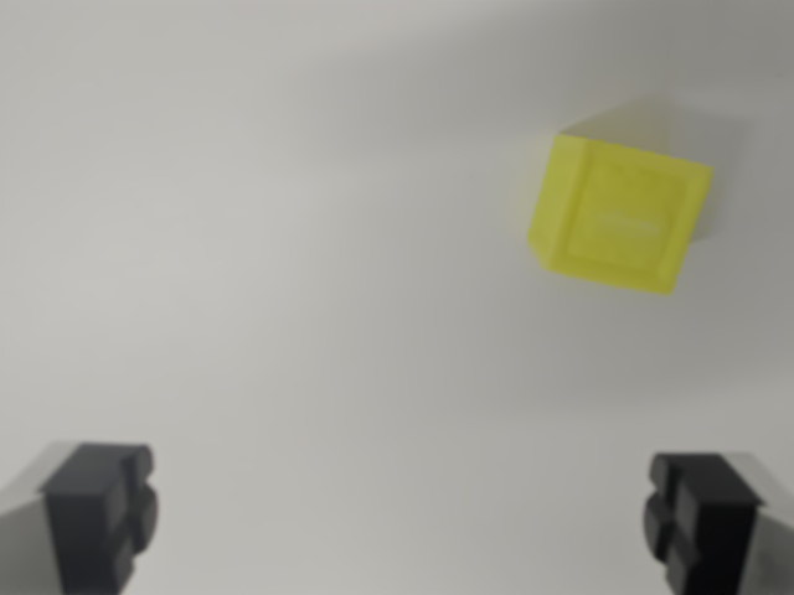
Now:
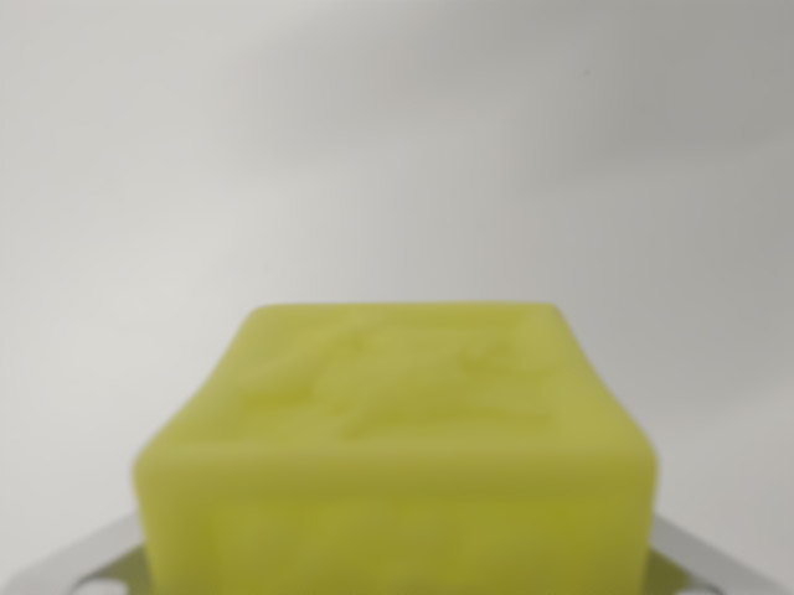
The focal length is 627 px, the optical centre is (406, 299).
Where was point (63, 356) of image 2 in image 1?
[280, 213]
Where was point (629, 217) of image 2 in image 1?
[777, 198]
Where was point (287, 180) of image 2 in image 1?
[514, 104]
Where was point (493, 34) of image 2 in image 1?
[715, 23]
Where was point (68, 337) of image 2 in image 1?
[290, 197]
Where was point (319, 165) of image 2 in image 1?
[544, 97]
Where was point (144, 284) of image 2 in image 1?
[368, 166]
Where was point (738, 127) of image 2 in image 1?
out of view
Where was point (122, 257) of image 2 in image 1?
[358, 138]
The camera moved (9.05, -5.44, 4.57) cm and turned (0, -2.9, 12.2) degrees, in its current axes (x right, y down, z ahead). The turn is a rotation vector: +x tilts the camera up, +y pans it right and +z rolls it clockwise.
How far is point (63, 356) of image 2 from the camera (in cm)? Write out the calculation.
Same point in image 1: (280, 213)
Lens distortion: small
Corrected for the turn = (280, 213) rotated by (0, 2.9, -12.2) degrees = (297, 239)
Disparity in x = 297 - 63 = 234 px
Pixels from centre = 297 - 406 = -109 px
Depth = (focal length · move right - pixels from centre · move ahead) / disparity = (627 · 9.05 - (-109) · 4.57) / 234 = (5674.35 - (-498.13)) / 234 = 6172.48 / 234 = 26.4 cm
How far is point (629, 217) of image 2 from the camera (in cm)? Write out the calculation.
Same point in image 1: (777, 198)
Lens distortion: small
Corrected for the turn = (777, 198) rotated by (0, 2.9, -12.2) degrees = (790, 113)
Disparity in x = 790 - 629 = 161 px
Pixels from centre = 790 - 406 = 384 px
Depth = (focal length · move right - pixels from centre · move ahead) / disparity = (627 · 9.05 - 384 · 4.57) / 161 = (5674.35 - 1754.88) / 161 = 3919.47 / 161 = 24.3 cm
